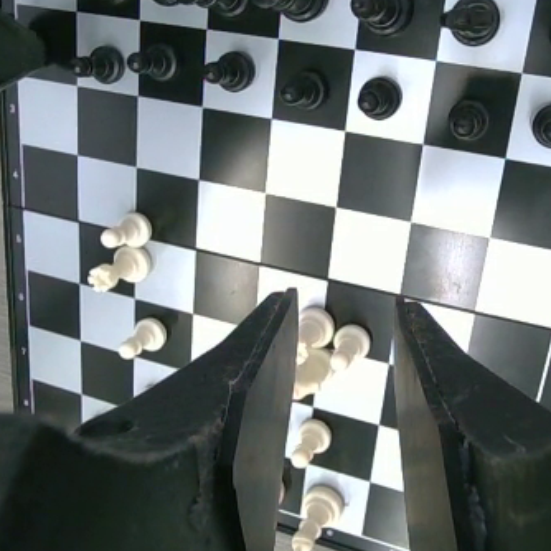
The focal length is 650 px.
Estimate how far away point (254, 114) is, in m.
0.27
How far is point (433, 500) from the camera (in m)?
0.08
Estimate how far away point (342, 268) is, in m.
0.27
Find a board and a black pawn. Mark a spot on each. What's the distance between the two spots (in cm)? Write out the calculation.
Board: at (335, 203), depth ≈ 26.6 cm
Black pawn: at (378, 96), depth ≈ 24.2 cm
Gap across the image ≈ 4.2 cm
Depth gap = 26.6 - 24.2 = 2.4 cm
Straight-line distance = sqrt(gap across the image^2 + depth gap^2) = sqrt(4.2^2 + 2.4^2) = 4.8 cm
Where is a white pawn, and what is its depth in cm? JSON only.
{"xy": [324, 503], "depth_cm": 30.2}
